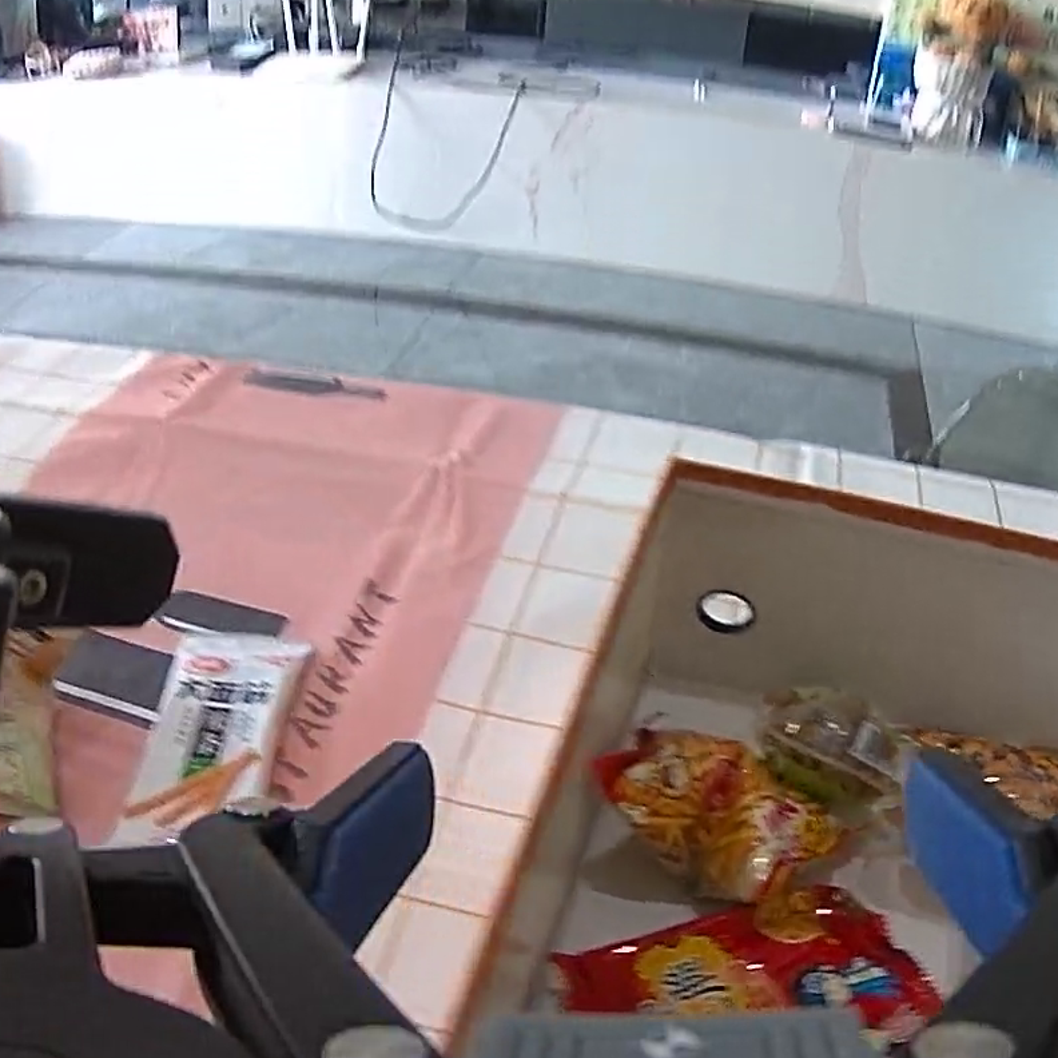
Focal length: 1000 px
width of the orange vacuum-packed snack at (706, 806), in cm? approximately 4.9 centimetres
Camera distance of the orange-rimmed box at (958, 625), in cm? approximately 38.4 centimetres
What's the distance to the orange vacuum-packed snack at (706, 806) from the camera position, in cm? approximately 32.9 centimetres
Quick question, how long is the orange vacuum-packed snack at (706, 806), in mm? approximately 69 millimetres
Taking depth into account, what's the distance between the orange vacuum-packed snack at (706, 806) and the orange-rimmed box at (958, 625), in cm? approximately 12.8 centimetres
